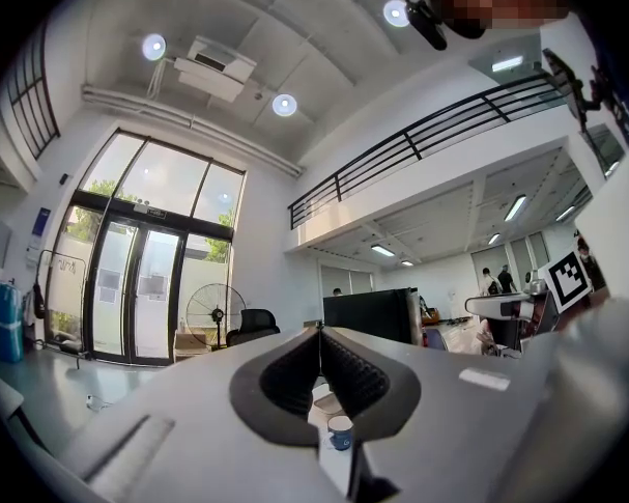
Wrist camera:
For the point at [198, 244] and the point at [273, 236], which is farther from the camera?
=> The point at [273, 236]
Say the depth of the point at [302, 137]. I need it in m.
=> 4.05 m
Of the point at [239, 217] and the point at [355, 240], which has the smaller depth?
=> The point at [239, 217]
If I'm looking through this camera, how far away is the point at [437, 220]? I need it in m.
=> 2.75 m
